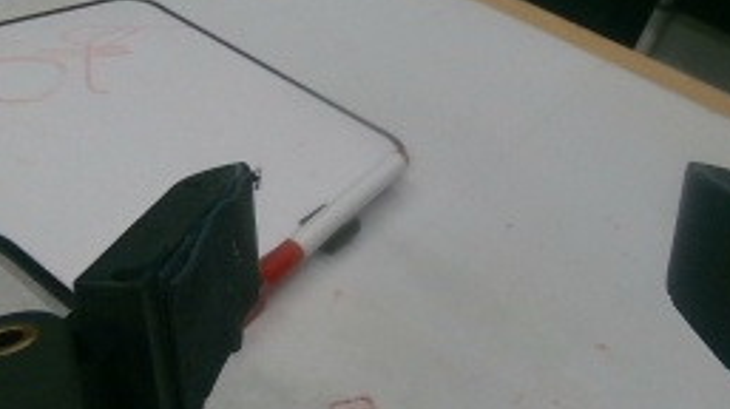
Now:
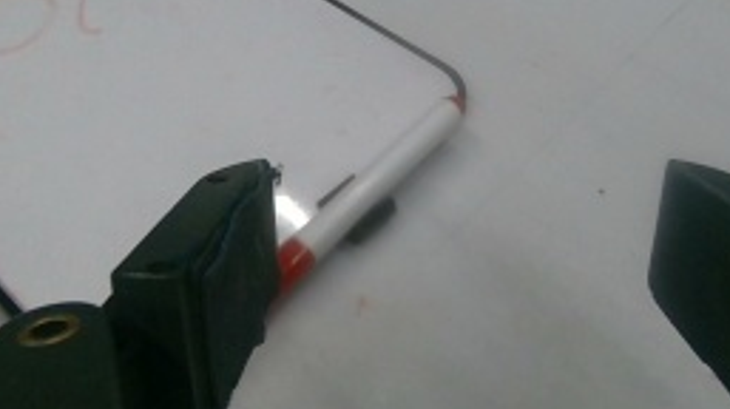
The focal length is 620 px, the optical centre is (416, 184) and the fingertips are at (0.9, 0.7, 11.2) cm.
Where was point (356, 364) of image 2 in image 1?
[337, 334]
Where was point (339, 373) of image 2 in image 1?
[324, 339]
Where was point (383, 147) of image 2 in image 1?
[346, 186]
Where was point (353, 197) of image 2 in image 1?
[327, 218]
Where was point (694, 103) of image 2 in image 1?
[574, 171]
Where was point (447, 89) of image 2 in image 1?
[391, 149]
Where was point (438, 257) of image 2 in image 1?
[393, 264]
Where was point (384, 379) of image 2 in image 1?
[360, 344]
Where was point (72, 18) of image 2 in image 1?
[81, 80]
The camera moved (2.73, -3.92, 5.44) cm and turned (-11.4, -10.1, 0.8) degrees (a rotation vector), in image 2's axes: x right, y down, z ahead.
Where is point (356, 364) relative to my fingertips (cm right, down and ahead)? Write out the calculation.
In image 1: (337, 334)
Lens distortion: small
Corrected for the turn = (337, 334) rotated by (11.4, 10.1, -0.8) degrees = (449, 207)
Parallax in y = 207 - 364 = -157 px
Pixels from centre = 207 - 184 = 23 px
Depth = (focal length * move down - pixels from centre * move ahead) / parallax = (620 * (-3.92) - 23 * 5.44) / (-157) = (-2430.4 - 125.12) / (-157) = -2555.52 / (-157) = 16.3 cm
Right of the camera = (x - centre x) * depth / focal length = (356 - 416) * 16.3 / 620 = -1.6 cm
Down from the camera = (y - centre y) * depth / focal length = (364 - 184) * 16.3 / 620 = 4.7 cm
From the fingertips = (right, down, depth) - fingertips = (-1.6, 4.7, 16.3) - (0.9, 0.7, 11.2) = (-2.5, 4.0, 5.1) cm
Between the fingers? no
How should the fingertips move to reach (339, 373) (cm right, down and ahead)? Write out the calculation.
In image 1: (324, 339)
Lens distortion: small
Corrected for the turn = (324, 339) rotated by (11.4, 10.1, -0.8) degrees = (437, 212)
Parallax in y = 212 - 373 = -161 px
Pixels from centre = 212 - 184 = 28 px
Depth = (focal length * move down - pixels from centre * move ahead) / parallax = (620 * (-3.92) - 28 * 5.44) / (-161) = (-2430.4 - 152.32) / (-161) = -2582.72 / (-161) = 16.0 cm
Right of the camera = (x - centre x) * depth / focal length = (339 - 416) * 16.0 / 620 = -2.0 cm
Down from the camera = (y - centre y) * depth / focal length = (373 - 184) * 16.0 / 620 = 4.9 cm
From the fingertips = (right, down, depth) - fingertips = (-2.0, 4.9, 16.0) - (0.9, 0.7, 11.2) = (-2.9, 4.2, 4.8) cm
Between the fingers? no
